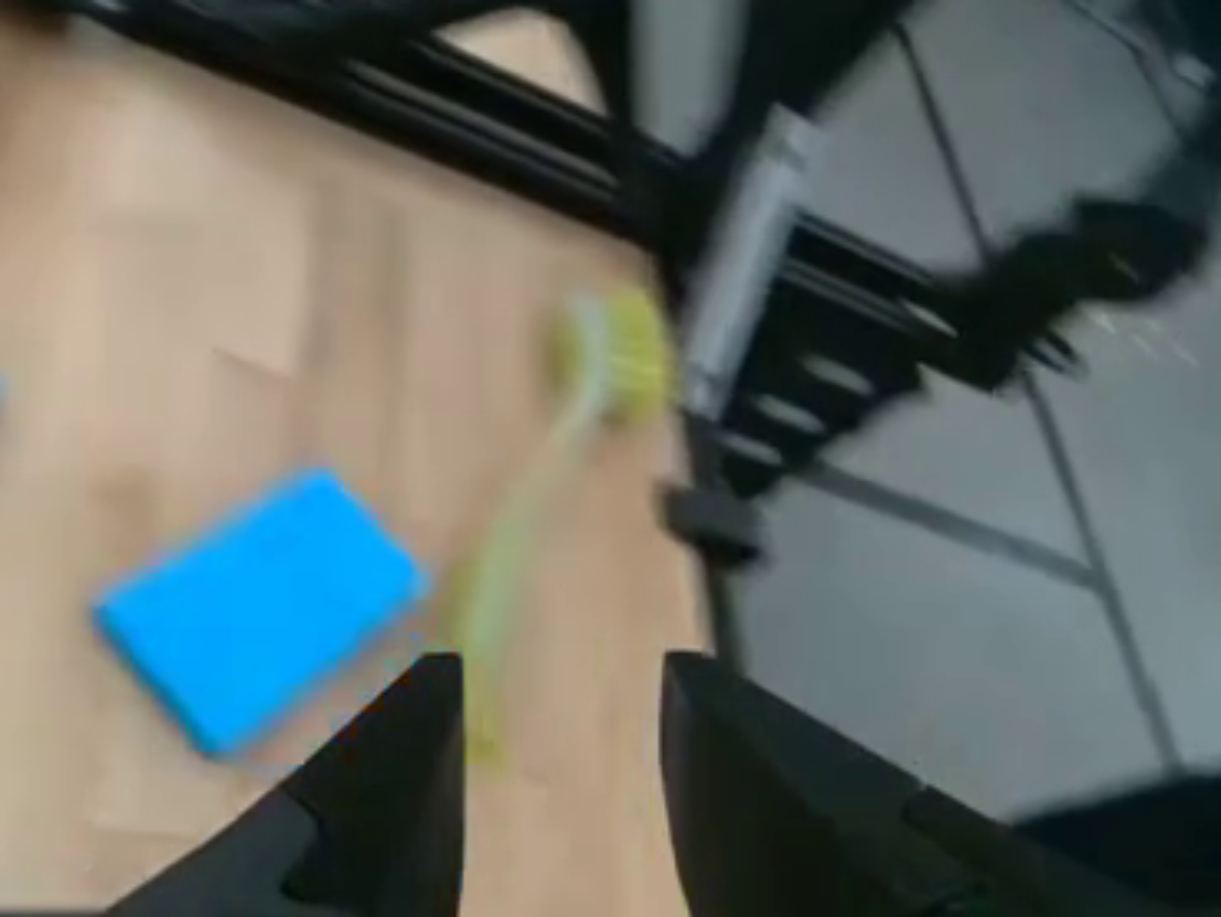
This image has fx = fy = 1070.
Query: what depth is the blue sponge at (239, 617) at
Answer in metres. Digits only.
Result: 0.353
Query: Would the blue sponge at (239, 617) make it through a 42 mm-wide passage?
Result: no
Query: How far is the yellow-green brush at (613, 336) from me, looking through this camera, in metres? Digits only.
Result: 0.499
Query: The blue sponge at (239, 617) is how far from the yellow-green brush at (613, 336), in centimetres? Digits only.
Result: 23.6
